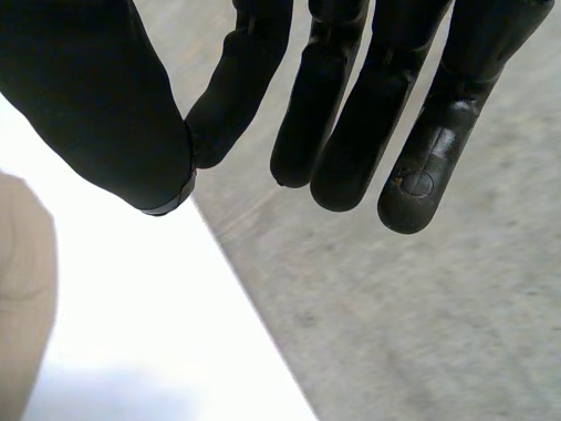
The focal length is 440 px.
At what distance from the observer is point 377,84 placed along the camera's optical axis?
12.9 centimetres

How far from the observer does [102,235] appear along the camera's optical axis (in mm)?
540

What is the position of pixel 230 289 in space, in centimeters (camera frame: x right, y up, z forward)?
(-8.2, -13.1, 71.6)

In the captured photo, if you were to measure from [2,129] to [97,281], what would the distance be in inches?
8.59

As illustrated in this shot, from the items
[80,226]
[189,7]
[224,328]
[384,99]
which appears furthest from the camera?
[189,7]

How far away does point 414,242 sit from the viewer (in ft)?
2.104

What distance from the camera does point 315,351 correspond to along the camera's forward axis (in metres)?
0.696

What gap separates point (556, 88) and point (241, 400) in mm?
580

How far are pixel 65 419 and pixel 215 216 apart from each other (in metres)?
0.461

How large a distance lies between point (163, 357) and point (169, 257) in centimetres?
17.0

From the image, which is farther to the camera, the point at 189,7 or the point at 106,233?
the point at 189,7

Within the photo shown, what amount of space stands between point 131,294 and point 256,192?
0.995 ft

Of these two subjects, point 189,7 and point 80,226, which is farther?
point 189,7

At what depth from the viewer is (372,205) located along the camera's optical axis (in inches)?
26.33

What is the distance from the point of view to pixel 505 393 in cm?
58.2

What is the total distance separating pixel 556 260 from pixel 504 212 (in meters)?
0.088

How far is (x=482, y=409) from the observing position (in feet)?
1.943

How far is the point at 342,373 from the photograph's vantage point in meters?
0.676

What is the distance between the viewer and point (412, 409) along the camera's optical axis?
631 millimetres

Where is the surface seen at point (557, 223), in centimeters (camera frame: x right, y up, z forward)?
(36.0, -1.7, 56.7)

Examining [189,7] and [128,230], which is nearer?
[128,230]

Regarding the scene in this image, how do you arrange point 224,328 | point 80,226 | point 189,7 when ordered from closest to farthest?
point 80,226 → point 224,328 → point 189,7

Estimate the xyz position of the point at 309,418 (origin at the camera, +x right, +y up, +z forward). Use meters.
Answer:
(0.045, -0.323, 0.669)
